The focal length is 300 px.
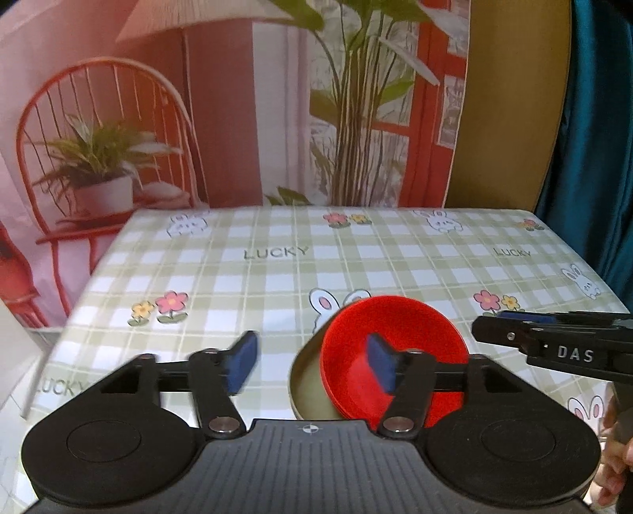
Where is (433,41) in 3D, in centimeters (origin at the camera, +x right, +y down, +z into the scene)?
(21.7, -40.0, 37.8)

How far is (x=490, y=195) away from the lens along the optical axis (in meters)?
0.597

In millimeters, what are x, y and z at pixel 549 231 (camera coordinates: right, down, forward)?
(556, -83, 520)

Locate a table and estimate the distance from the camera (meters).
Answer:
(277, 277), 0.379 meters

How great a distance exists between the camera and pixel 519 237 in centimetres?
49.0

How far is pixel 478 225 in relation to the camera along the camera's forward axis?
0.514m

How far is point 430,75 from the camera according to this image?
0.424 m

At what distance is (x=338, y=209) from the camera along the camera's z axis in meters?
0.541

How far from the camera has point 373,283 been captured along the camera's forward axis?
14.78 inches

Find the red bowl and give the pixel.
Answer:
(400,339)

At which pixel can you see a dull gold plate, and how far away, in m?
[310,389], 0.219 m

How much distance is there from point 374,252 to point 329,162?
0.704 feet

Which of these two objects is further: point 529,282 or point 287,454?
point 529,282

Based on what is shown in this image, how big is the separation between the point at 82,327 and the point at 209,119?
0.384 metres

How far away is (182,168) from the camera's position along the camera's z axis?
1.646ft

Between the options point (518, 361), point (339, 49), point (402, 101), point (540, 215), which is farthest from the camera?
point (540, 215)

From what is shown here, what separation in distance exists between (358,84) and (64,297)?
31.65 inches

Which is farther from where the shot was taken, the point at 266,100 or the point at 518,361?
the point at 266,100

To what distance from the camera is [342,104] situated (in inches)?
18.02

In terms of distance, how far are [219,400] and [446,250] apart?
1.464 ft
